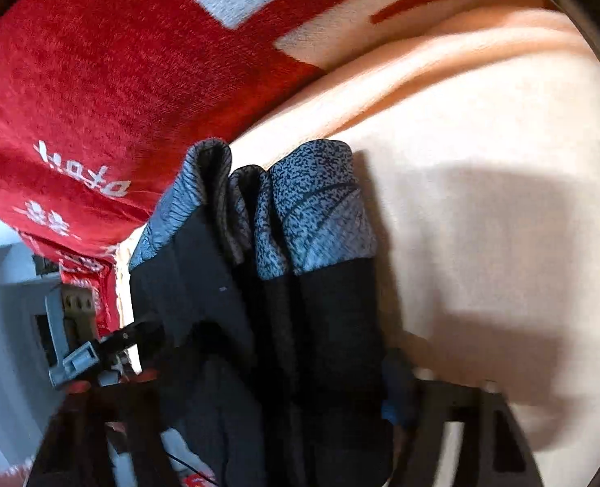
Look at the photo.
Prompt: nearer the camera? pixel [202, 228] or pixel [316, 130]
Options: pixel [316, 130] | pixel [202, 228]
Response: pixel [202, 228]

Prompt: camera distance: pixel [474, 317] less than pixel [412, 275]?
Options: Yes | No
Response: Yes

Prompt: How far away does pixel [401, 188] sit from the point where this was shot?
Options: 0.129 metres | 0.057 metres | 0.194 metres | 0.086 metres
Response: 0.129 metres

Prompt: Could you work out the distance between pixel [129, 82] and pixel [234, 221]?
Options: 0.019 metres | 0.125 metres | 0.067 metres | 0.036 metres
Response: 0.125 metres

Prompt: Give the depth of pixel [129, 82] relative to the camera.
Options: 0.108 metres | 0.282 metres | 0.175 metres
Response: 0.108 metres

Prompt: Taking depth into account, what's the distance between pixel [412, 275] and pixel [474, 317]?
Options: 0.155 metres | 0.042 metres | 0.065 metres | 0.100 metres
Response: 0.042 metres

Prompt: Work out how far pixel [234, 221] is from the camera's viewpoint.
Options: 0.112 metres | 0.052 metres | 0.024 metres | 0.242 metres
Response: 0.112 metres

